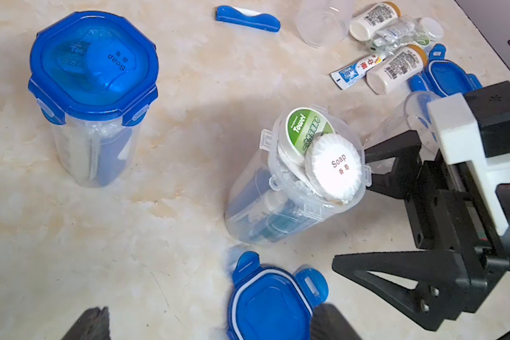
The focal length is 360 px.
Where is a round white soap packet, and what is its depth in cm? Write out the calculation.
Location: (333, 164)
Endpoints: (333, 133), (333, 201)
Span in pixels = 201 − 133 = 68 px
True span ≈ 4.6 cm
Distance = focal length × true span ÷ span in pixels = 360 × 4.6 ÷ 68 = 24.4 cm
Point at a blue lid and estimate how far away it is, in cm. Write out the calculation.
Location: (92, 56)
Endpoints: (30, 67), (157, 69)
Span in pixels = √((157 − 30)² + (69 − 67)²) = 127 px
True span ≈ 8.3 cm
Distance = focal length × true span ÷ span in pixels = 360 × 8.3 ÷ 127 = 23.5 cm
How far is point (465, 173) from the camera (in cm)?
26.0
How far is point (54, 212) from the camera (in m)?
0.335
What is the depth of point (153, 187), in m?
0.372
